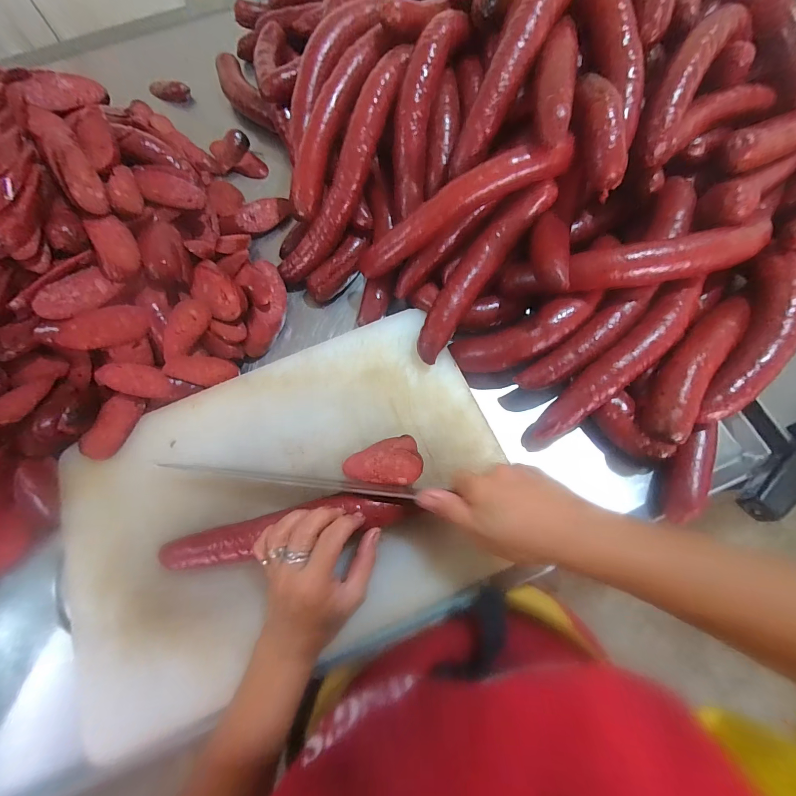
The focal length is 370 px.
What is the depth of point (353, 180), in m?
0.408
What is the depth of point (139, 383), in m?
0.395
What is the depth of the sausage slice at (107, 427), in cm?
39.8
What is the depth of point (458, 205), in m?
0.369
